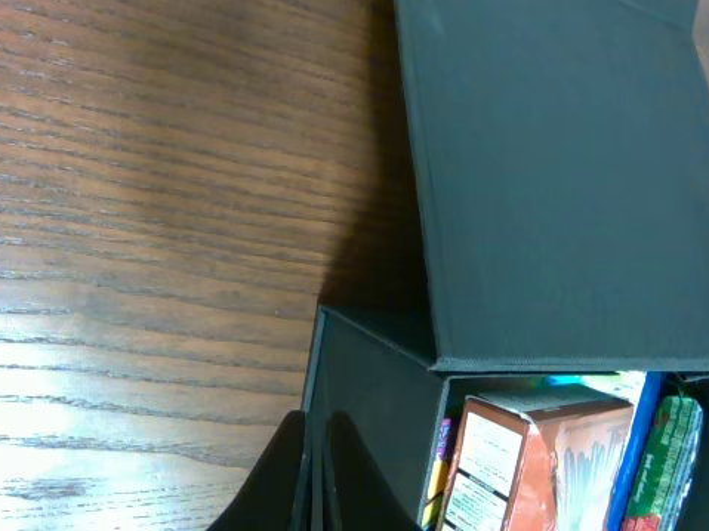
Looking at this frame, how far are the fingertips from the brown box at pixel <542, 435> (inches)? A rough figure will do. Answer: The gap is 3 inches.
